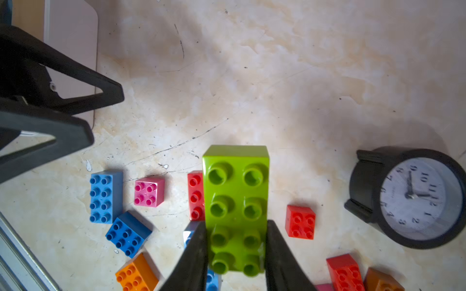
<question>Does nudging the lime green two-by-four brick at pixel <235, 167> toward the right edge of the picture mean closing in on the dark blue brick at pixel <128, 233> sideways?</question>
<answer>No.</answer>
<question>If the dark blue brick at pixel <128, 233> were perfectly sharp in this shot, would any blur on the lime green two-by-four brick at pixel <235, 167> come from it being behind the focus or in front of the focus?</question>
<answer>In front of the focus.</answer>
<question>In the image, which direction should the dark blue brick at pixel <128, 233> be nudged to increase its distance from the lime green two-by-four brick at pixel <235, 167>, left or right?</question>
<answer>Left.</answer>
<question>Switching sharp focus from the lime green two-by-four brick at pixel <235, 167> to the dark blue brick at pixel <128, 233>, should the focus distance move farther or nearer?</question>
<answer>Farther.</answer>
